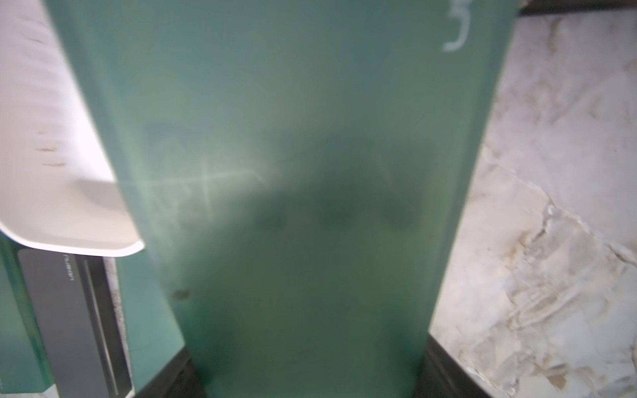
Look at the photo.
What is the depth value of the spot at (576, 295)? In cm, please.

About 22.3cm.

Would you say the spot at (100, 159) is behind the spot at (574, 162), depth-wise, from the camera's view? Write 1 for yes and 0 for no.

1

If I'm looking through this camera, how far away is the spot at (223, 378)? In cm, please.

It's about 5.8cm away.

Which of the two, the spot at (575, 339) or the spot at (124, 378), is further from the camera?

the spot at (124, 378)

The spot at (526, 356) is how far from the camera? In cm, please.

Maybe 23.7cm.

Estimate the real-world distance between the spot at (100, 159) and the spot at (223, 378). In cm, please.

Around 28.6cm.

